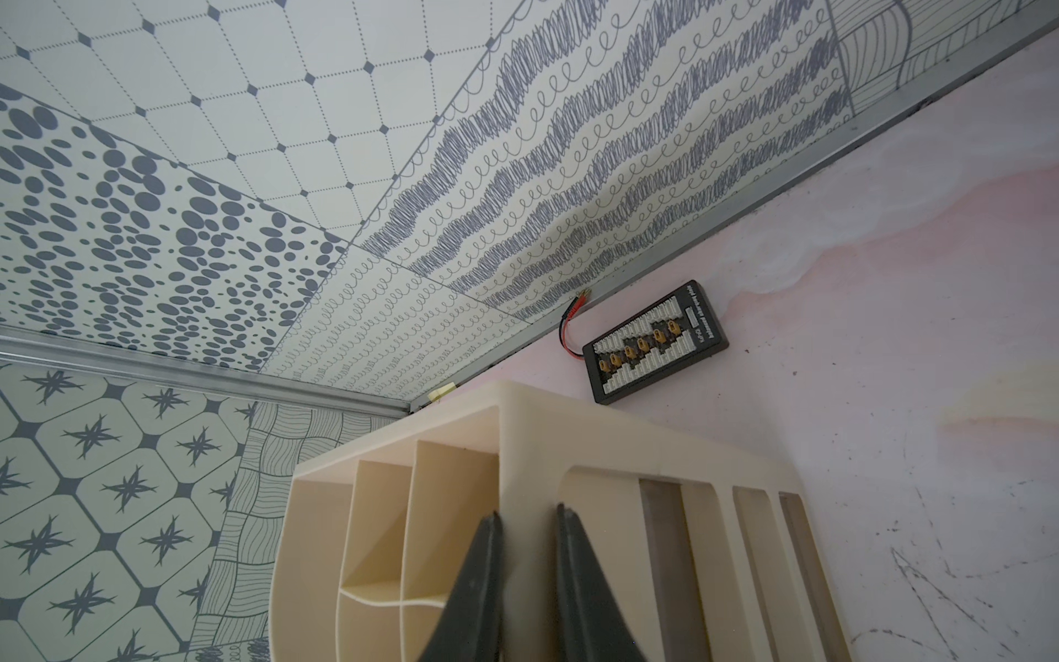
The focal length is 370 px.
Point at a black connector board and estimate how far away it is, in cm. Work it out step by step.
Pixel: (670, 334)
Edge pixels: (588, 372), (713, 312)
Size in pixels = √((713 - 588)² + (372 - 312)²) = 139 px
Actual size ≈ 14.1 cm
Distance from the camera = focal length × actual size / size in pixels = 370 × 14.1 / 139 = 37.5 cm
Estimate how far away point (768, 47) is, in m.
0.273
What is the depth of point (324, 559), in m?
0.218
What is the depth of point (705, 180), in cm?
37.0
